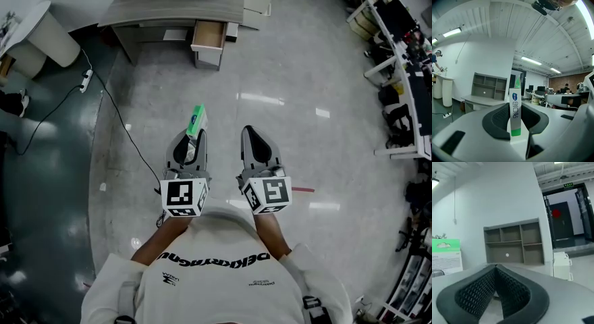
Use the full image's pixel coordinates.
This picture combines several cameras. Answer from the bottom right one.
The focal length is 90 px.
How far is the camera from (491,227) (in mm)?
1409

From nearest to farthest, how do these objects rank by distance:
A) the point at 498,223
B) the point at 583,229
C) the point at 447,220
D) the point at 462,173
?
1. the point at 498,223
2. the point at 462,173
3. the point at 447,220
4. the point at 583,229

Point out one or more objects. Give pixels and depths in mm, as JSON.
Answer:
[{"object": "held box", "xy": [442, 254], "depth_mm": 138}]

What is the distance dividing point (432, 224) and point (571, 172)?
187.47 inches

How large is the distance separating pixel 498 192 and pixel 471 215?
73.2cm

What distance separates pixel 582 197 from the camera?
306.1 cm

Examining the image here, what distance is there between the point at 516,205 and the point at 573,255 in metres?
3.10

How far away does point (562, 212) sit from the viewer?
15.883 ft

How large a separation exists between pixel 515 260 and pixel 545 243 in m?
0.49

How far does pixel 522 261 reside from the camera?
1402 mm

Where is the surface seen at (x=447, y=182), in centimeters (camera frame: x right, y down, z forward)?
(-191.2, -166.0, 185.0)

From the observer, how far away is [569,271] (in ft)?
4.68

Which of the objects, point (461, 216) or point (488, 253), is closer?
point (488, 253)

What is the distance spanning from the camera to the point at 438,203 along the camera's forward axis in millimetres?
2084

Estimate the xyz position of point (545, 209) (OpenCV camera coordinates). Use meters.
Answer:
(0.456, -0.448, 1.203)

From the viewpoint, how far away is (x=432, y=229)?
233.2 centimetres

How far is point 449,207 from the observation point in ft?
6.16

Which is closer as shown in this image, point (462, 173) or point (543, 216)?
point (543, 216)
